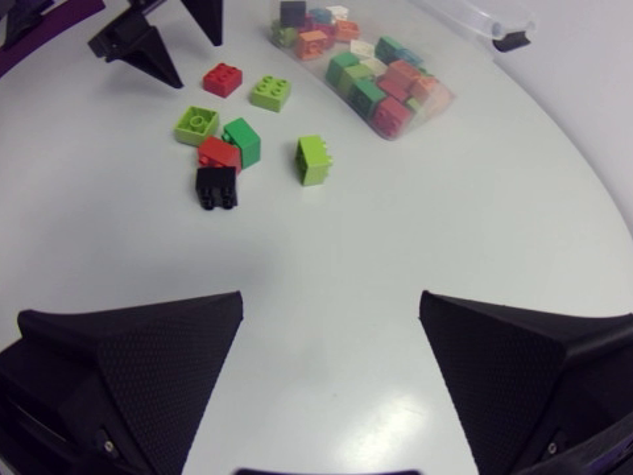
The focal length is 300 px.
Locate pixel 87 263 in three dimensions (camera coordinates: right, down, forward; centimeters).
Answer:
(-19.6, 2.5, 20.2)

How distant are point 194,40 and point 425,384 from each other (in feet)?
1.576

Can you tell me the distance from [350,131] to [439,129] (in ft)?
0.392

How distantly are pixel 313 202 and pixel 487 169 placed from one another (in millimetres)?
225

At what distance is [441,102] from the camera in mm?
276

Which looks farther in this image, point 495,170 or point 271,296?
point 495,170

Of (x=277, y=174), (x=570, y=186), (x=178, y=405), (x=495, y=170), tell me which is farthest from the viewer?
(x=570, y=186)

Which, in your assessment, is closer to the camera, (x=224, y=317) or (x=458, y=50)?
(x=224, y=317)

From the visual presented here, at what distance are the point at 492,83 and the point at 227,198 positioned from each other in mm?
478

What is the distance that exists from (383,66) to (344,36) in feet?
0.170

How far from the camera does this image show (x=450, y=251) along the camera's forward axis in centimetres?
26.5

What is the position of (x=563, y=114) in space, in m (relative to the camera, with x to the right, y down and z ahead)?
(0.485, -0.238, 0.403)

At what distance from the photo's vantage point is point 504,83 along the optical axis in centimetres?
42.1

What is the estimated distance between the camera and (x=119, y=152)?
244 millimetres

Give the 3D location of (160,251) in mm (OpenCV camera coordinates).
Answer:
(-126, 12, 220)

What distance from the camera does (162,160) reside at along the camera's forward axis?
9.79 inches

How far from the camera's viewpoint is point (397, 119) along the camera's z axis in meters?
0.269

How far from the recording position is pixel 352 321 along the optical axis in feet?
0.742

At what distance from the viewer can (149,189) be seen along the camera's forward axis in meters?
0.237

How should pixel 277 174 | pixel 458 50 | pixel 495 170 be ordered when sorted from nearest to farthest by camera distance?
pixel 458 50 → pixel 277 174 → pixel 495 170

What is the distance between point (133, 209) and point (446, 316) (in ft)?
0.818

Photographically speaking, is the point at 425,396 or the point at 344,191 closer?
the point at 425,396

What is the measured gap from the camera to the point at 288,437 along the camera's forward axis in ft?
0.606
